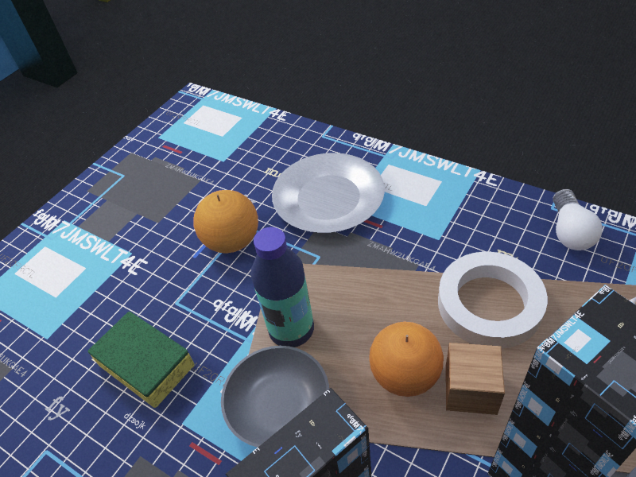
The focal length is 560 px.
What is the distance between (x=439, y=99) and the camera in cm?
209.6

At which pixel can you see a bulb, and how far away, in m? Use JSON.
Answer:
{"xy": [575, 222], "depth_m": 0.654}

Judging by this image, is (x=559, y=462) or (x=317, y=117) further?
(x=317, y=117)

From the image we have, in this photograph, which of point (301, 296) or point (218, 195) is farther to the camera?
point (218, 195)

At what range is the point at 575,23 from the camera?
2344 mm

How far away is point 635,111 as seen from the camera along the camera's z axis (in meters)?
1.947

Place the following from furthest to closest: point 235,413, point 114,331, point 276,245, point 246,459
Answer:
point 114,331 → point 235,413 → point 276,245 → point 246,459

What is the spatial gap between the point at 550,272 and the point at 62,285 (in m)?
0.609

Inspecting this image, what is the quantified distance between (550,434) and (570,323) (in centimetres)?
9.0

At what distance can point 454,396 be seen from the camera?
0.542 meters

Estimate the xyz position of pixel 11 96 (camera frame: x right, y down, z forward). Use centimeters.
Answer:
(-130.2, -60.3, 239.4)

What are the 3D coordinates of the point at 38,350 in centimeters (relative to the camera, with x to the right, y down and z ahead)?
(-33.0, 13.3, 66.5)

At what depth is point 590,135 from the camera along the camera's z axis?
1890 millimetres

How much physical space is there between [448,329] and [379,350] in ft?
0.373

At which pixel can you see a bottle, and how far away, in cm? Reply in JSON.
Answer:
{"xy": [281, 289], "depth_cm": 55.0}

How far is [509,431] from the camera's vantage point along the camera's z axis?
440mm

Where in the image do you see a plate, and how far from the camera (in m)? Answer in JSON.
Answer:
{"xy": [327, 192], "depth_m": 0.786}

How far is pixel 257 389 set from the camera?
1.966 feet

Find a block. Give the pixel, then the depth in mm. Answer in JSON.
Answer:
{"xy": [474, 378], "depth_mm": 535}

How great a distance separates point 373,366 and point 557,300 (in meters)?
0.238

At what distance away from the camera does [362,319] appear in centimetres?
64.8
